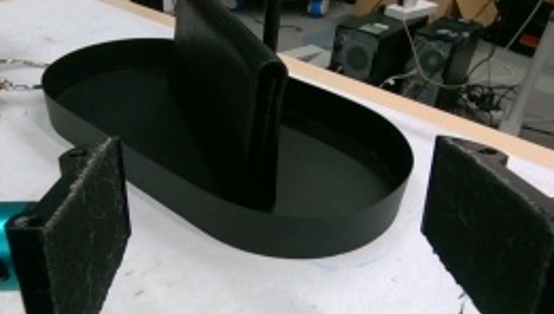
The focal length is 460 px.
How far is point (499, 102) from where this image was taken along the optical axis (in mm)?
1931

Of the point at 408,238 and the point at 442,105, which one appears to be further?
the point at 442,105

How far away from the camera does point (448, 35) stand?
1.650 metres

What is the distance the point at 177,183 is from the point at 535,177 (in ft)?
0.837

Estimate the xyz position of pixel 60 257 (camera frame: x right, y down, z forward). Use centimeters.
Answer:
(-3.6, 1.7, 7.3)

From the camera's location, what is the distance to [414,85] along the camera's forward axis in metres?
1.699

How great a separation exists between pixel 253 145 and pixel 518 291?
177 mm

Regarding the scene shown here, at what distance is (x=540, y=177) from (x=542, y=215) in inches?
11.83

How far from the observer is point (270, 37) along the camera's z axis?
1.157 feet

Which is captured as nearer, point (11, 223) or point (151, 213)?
point (11, 223)

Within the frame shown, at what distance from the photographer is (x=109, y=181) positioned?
0.324ft

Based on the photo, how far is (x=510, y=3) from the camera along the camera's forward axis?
2.477 m

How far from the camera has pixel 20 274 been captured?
2.74 inches

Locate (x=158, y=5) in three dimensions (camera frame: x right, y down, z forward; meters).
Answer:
(-0.376, -0.475, 1.462)

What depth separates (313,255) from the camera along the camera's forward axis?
0.247 metres

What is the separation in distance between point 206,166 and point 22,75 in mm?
227

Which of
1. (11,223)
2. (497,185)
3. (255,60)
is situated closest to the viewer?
(11,223)
